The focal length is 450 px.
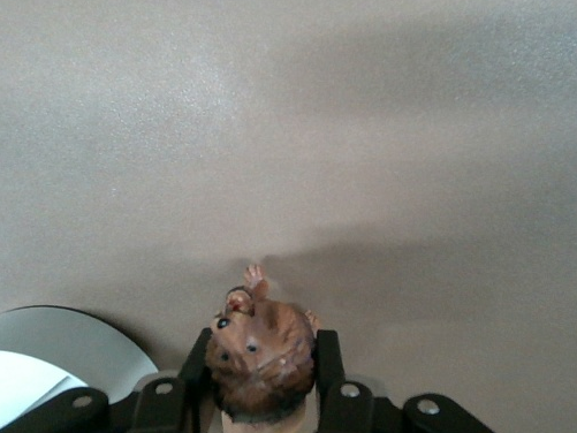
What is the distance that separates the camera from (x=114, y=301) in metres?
0.210

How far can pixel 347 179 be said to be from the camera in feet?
0.608

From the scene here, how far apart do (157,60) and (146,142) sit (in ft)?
0.110

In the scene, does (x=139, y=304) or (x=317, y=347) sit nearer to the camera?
(x=317, y=347)

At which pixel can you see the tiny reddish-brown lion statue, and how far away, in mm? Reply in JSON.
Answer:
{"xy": [260, 358], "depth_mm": 121}

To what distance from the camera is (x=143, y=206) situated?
0.644 ft

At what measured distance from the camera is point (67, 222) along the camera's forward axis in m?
0.202

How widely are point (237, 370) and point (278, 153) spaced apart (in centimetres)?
9.3

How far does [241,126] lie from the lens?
183mm

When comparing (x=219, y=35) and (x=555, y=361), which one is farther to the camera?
(x=555, y=361)

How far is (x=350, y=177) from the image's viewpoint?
18.5 centimetres

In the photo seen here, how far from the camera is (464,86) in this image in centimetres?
17.1

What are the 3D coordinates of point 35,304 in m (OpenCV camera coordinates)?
(-0.121, 0.042, 0.215)

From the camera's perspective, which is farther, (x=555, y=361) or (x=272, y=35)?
(x=555, y=361)

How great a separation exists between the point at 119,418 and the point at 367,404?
6.3cm

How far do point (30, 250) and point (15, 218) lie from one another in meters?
0.016

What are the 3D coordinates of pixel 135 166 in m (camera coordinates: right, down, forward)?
(-0.066, -0.022, 0.191)

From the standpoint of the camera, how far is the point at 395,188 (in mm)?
185
